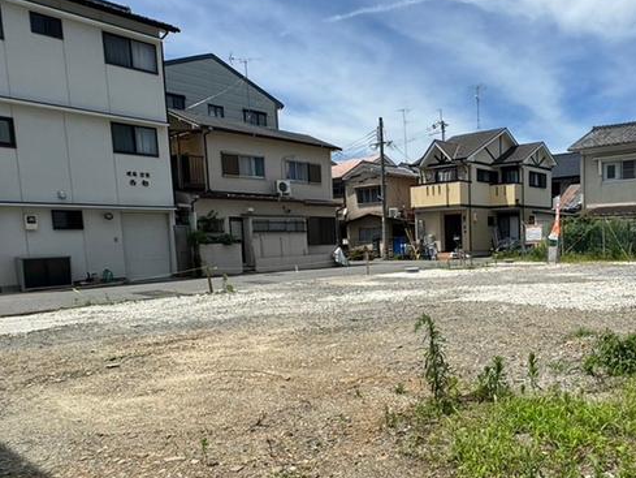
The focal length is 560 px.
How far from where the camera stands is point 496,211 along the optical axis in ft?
95.4

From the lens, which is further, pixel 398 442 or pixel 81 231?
pixel 81 231

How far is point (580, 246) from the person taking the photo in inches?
767

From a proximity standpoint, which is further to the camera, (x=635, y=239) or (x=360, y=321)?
(x=635, y=239)

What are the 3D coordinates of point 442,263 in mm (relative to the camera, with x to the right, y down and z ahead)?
(5264, 1046, 22615)

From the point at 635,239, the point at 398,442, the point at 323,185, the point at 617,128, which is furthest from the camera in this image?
the point at 323,185

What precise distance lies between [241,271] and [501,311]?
15.6 m

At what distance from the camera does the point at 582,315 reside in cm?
679

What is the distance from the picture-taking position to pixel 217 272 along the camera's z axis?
21.3 meters

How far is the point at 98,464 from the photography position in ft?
10.7

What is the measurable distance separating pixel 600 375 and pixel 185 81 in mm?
27956

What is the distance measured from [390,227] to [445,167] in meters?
5.11

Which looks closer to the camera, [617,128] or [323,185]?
[617,128]

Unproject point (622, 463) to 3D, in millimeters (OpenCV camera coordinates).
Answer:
(1484, 1095, 2387)

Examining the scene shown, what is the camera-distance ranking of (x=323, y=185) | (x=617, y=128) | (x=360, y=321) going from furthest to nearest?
(x=323, y=185)
(x=617, y=128)
(x=360, y=321)

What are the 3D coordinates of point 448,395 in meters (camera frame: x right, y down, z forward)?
(0.88, 1.05, 3.56)

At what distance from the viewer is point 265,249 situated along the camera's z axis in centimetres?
2396

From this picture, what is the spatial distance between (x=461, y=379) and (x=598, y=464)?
1820 millimetres

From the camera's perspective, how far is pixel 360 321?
752 cm

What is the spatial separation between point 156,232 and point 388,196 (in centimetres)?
1493

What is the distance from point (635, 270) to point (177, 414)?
45.8 ft

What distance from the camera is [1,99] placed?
59.3 ft

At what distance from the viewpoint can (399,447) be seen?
9.77ft
